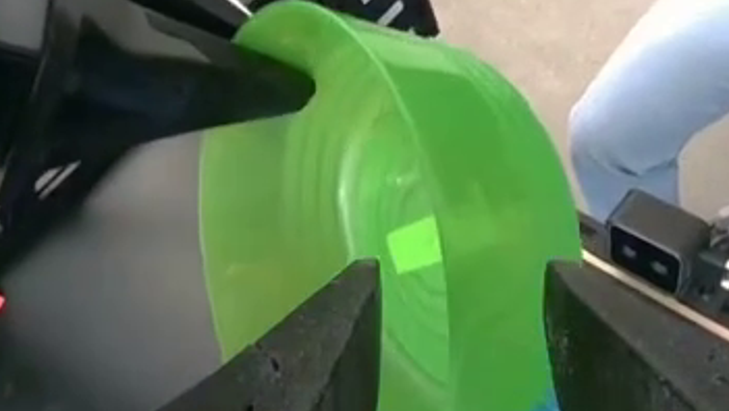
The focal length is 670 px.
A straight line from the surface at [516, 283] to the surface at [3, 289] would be 21 in long.
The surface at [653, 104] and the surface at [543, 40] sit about 28 in from each other.
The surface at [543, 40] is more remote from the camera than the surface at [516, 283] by 51 in.
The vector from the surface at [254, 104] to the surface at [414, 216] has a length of 2 in.
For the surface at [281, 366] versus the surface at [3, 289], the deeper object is the surface at [3, 289].
